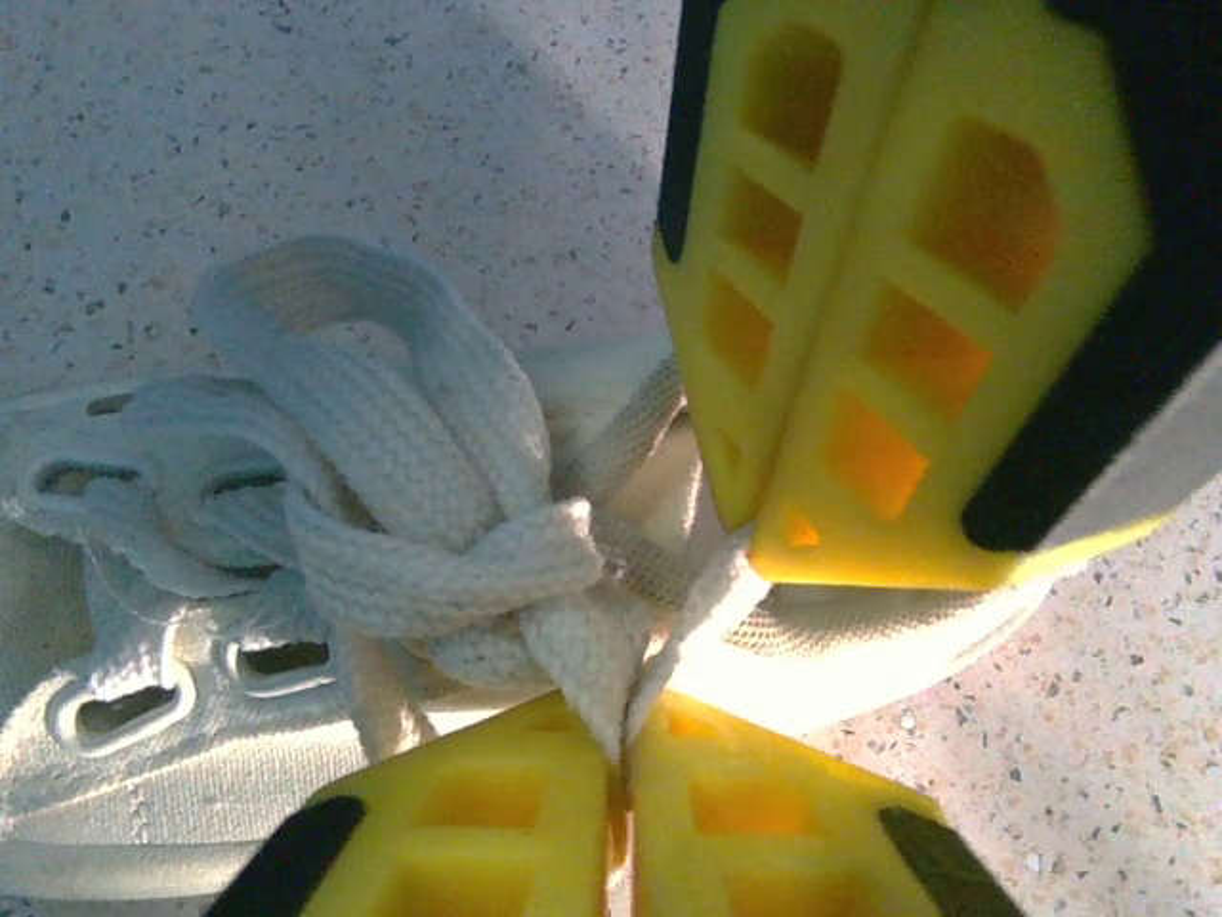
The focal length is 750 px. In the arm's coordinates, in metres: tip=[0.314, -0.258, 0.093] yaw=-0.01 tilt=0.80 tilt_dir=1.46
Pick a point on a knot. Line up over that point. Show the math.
Knot: pixel (489, 572)
Going straight down, the gripper lands at: (586, 719)
Offset right in the picture ≈ -0.015 m
Offset up in the picture ≈ 0.015 m
Picture right, in the arm's axes = (cos(yaw), sin(yaw)) = (cos(-0.01), sin(-0.01)) = (1.000, -0.010)
Picture up, in the arm's axes = (-sin(yaw), cos(yaw)) = (0.010, 1.000)
Move = offset right * picture right + offset up * picture up = -0.015 * (1.000, -0.010) + 0.015 * (0.010, 1.000) = (-0.015, 0.015) m
Goal = tip + move = (0.314, -0.258) + (-0.015, 0.015) = (0.299, -0.243) m
Length of the move = sqrt((-0.015)^2 + 0.015^2) = 0.021 m
Lined up before the move (within 0.02 m)? 0.021 >= 0.02, so no
